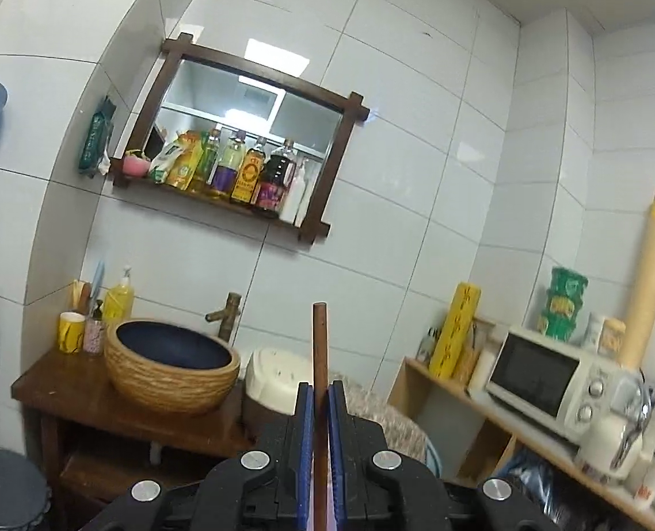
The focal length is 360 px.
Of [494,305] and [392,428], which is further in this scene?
[494,305]

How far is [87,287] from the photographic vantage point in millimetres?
932

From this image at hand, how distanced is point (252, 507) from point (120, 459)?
3.539 feet

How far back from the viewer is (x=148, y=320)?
971 millimetres

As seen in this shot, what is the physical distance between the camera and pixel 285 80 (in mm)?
1079

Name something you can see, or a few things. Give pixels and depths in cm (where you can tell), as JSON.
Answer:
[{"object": "woven basin", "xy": [174, 371], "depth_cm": 70.2}, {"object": "microwave", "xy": [551, 377], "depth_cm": 84.4}, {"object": "wood-framed mirror", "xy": [240, 135]}]

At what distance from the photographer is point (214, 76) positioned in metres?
1.05

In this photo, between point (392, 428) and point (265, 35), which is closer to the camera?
point (392, 428)

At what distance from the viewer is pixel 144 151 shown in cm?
101.3

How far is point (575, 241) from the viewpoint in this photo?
1186 millimetres

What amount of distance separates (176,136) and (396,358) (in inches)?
45.91

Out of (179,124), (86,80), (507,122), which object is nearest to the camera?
(86,80)

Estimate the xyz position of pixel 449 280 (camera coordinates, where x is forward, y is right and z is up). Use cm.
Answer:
(142.9, 51.5, -5.5)

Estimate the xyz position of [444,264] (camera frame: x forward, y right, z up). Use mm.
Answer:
(1410, 481, 10)

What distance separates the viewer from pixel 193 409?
752 millimetres

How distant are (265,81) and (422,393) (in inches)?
54.25

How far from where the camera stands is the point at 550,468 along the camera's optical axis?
0.70 m

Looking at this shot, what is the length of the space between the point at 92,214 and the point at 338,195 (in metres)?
0.84
